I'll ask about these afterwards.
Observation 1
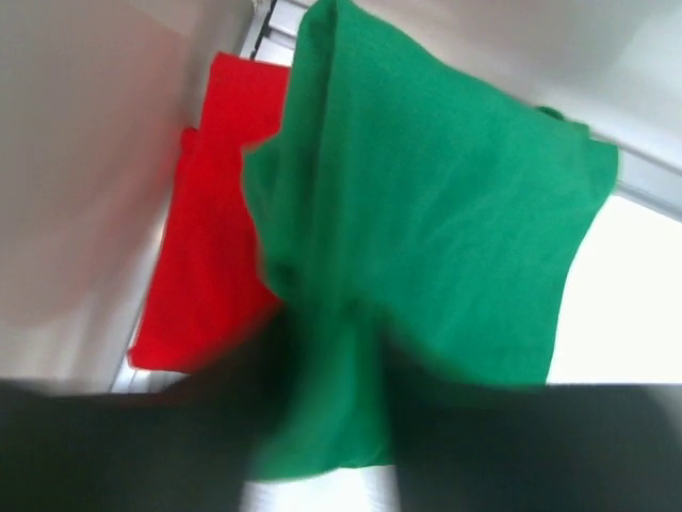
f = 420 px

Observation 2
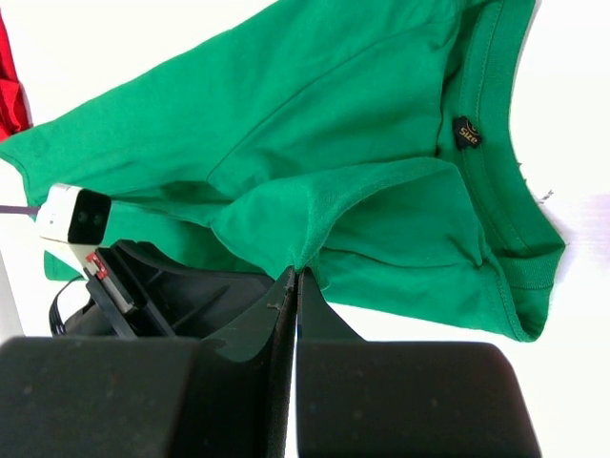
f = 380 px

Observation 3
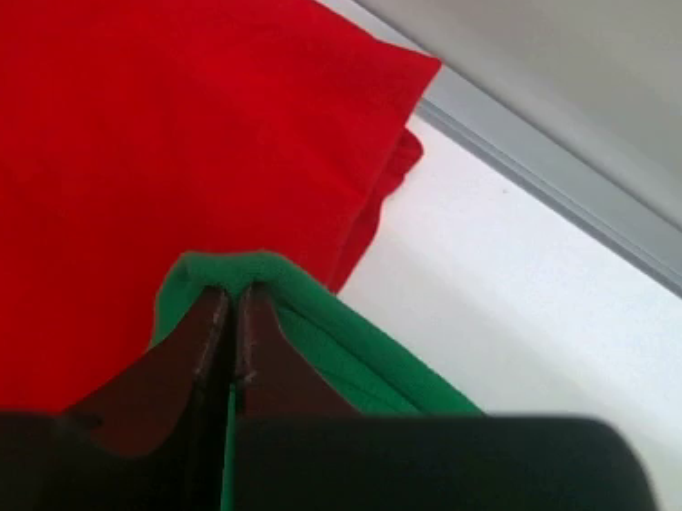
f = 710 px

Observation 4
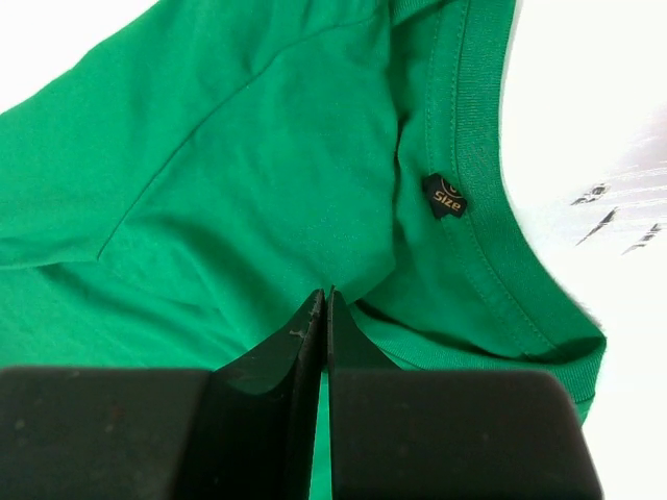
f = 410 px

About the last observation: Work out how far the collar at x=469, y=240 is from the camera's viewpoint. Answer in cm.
~15.8 cm
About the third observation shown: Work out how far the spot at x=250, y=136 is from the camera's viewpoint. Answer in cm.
~24.2 cm
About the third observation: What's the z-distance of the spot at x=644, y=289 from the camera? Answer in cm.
~34.2 cm
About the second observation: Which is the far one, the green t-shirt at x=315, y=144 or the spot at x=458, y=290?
the green t-shirt at x=315, y=144
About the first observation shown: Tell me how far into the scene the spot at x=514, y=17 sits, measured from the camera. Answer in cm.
~27.4 cm
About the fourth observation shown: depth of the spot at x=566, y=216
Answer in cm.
~14.4 cm
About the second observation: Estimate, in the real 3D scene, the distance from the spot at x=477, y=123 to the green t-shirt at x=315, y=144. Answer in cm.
~10.4 cm
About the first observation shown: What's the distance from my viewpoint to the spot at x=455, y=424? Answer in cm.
~3.7 cm
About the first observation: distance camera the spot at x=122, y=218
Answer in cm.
~21.5 cm
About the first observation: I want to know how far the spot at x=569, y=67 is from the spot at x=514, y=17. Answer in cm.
~5.0 cm
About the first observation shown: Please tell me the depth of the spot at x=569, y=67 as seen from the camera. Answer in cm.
~28.0 cm
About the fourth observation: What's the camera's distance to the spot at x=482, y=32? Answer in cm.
~13.7 cm
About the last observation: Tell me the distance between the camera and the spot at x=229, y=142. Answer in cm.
~18.9 cm
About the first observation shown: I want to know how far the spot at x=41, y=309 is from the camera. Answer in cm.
~17.4 cm
